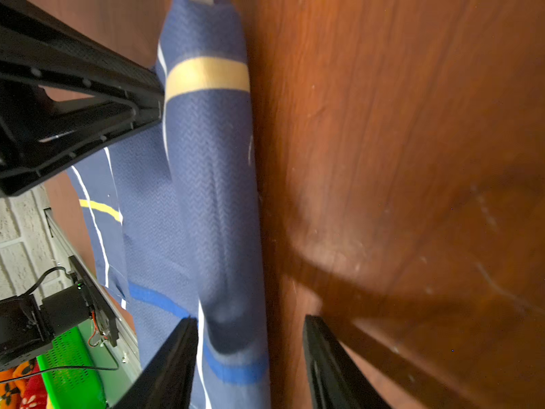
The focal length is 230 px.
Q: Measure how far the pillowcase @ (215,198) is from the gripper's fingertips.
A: 56 mm
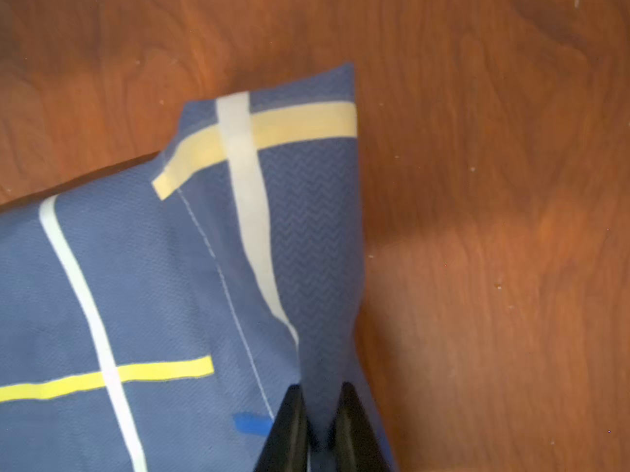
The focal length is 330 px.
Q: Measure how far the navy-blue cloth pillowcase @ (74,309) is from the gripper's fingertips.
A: 150 mm
